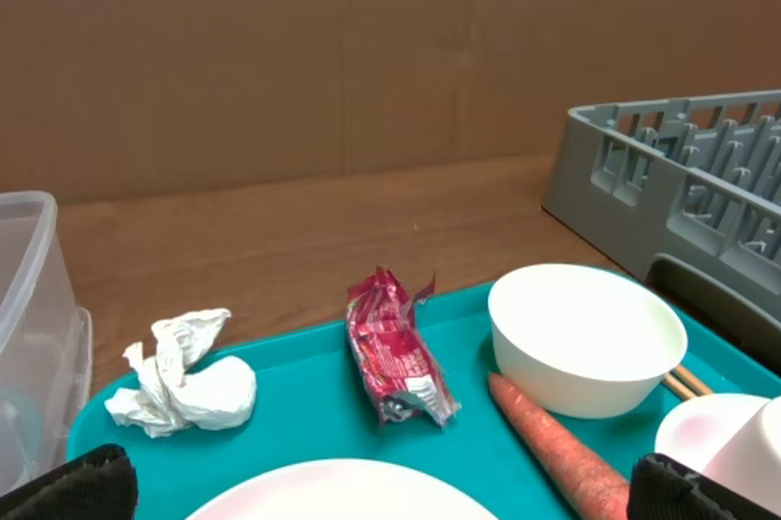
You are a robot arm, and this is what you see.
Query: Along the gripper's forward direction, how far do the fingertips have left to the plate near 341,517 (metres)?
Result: approximately 0.105 metres
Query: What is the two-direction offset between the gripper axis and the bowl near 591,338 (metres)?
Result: 0.140 metres to the right, 0.111 metres down
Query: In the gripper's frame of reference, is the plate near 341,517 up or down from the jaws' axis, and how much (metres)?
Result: 0.136 metres down
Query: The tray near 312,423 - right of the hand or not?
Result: nope
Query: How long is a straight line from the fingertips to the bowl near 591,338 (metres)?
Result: approximately 0.290 metres
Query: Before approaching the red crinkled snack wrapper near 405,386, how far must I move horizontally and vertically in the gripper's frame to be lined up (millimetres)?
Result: 14 millimetres to the right, 123 millimetres down
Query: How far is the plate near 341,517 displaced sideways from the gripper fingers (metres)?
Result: 0.020 metres to the left
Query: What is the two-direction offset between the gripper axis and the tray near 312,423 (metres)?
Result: 0.042 metres to the left, 0.137 metres down
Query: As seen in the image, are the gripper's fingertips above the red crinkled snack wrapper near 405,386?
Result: nope
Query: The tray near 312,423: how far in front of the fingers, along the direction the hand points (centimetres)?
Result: approximately 17.3 centimetres
